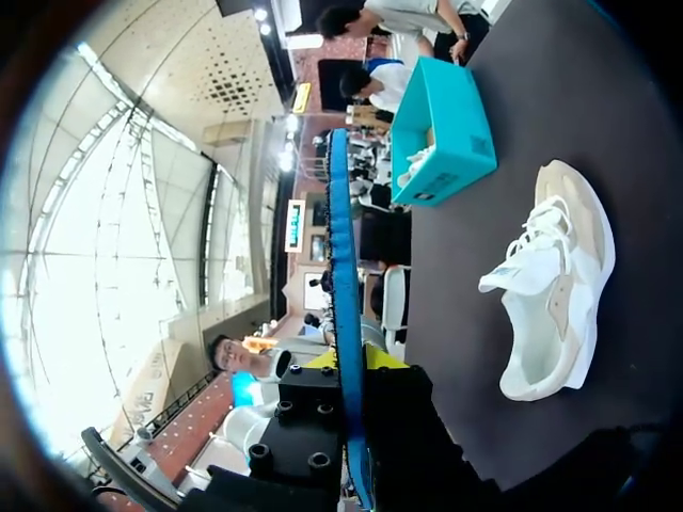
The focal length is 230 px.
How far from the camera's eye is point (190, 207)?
15.271 ft

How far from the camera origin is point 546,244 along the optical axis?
161mm

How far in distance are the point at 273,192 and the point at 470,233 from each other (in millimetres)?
7243

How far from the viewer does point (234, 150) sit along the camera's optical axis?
17.359 feet

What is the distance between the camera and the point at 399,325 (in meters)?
1.441

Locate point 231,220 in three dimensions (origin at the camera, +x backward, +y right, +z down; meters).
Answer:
(-5.797, -3.686, -1.241)

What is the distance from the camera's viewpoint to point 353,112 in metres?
4.722

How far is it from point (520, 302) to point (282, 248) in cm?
743.6

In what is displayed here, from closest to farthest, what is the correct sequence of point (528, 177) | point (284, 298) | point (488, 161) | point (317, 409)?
point (317, 409)
point (528, 177)
point (488, 161)
point (284, 298)

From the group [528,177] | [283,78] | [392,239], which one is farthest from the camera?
[283,78]

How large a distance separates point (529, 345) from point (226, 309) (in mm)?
7187

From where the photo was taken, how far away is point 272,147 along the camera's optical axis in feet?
19.525

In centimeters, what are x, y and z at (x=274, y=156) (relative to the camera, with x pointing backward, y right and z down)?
(-614.8, -255.5, -332.6)

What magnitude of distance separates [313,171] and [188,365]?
263.59 inches

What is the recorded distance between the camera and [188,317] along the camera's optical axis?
4.388 m

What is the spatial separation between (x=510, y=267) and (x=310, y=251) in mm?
7105

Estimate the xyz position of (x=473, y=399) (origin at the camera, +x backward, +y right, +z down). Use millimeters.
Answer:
(-383, 260, 305)

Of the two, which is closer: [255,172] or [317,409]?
[317,409]

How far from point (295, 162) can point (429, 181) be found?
7014 mm

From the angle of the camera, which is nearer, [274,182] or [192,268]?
[192,268]

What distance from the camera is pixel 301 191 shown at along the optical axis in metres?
6.824

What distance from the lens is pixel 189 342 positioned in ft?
13.797
